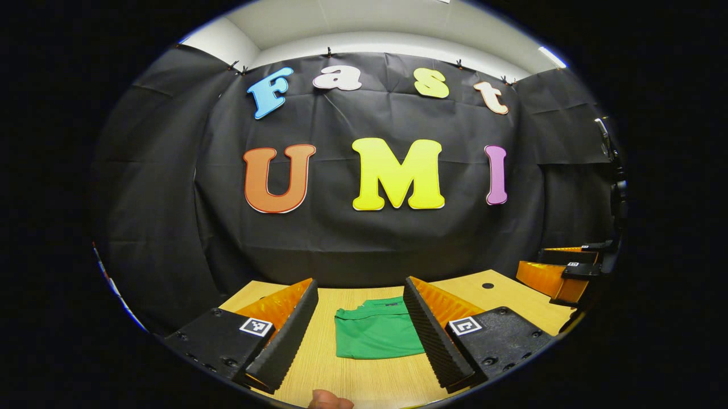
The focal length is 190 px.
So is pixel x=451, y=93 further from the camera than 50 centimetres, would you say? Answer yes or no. yes
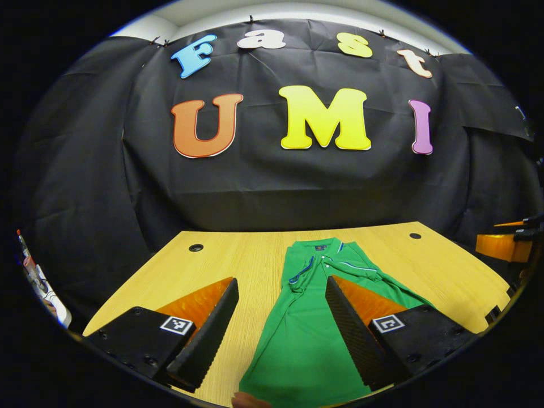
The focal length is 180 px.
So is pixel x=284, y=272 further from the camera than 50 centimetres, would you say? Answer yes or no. no
